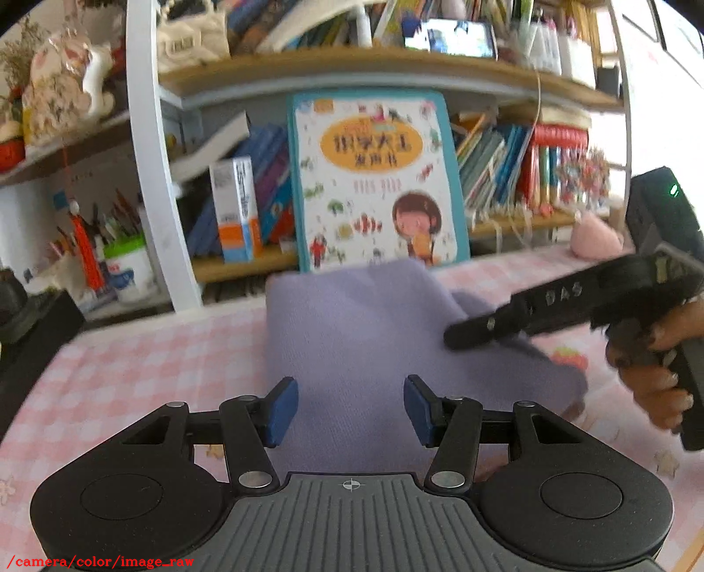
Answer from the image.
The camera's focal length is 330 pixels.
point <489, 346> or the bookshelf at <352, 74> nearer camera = point <489, 346>
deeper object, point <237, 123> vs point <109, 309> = point <109, 309>
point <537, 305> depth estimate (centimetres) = 15.9
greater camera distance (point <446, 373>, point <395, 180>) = point <395, 180>
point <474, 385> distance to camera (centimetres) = 18.6
